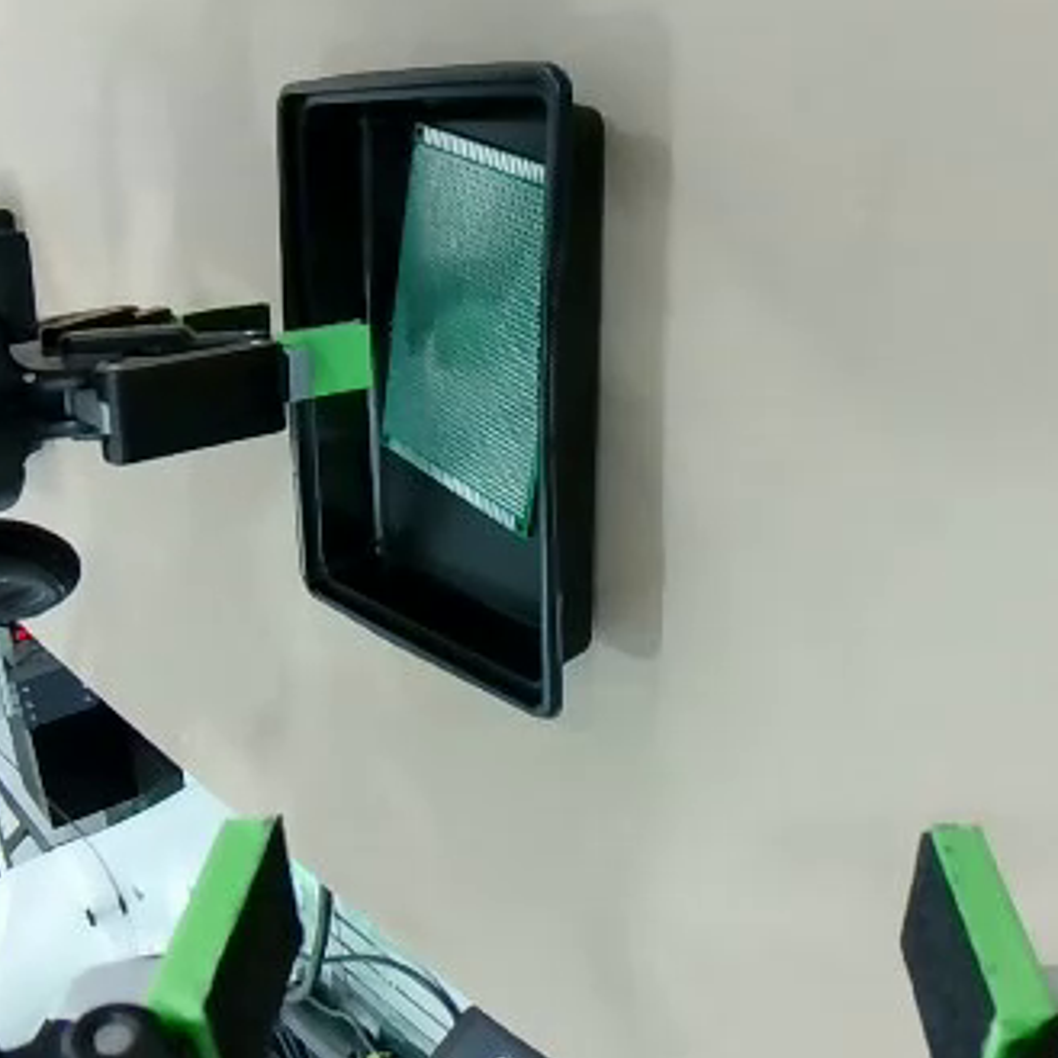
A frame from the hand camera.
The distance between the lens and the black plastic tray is 43.5 cm.
